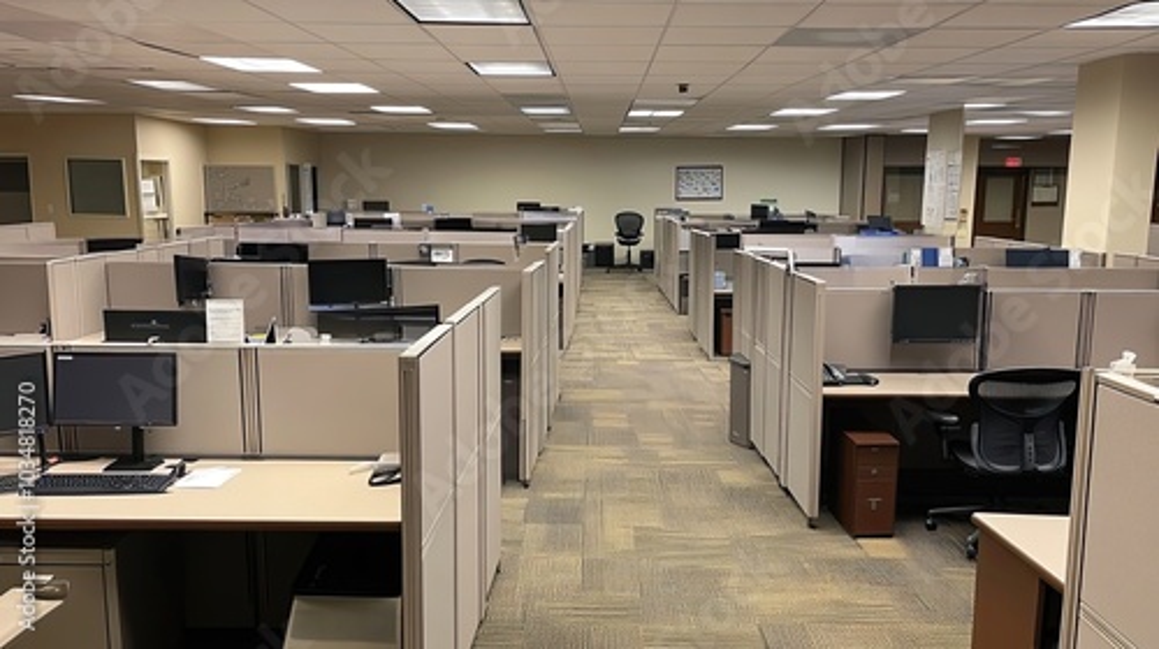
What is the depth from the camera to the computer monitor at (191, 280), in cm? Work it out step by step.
Opposite edges: (189, 255), (189, 305)
Real size across the line of sight ≈ 30.5 cm
Size in the image = 305 − 255 = 50 px
Focal length ≈ 880 px
Depth = focal length × real size ÷ size in the image = 880 × 30.5 ÷ 50 = 536.8 cm
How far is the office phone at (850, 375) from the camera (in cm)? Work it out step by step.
Opposite edges: (823, 378), (878, 379)
Real size across the line of sight ≈ 26.7 cm
Size in the image = √((878 − 823)² + (379 − 378)²) = 55 px
Depth = focal length × real size ÷ size in the image = 880 × 26.7 ÷ 55 = 427.2 cm
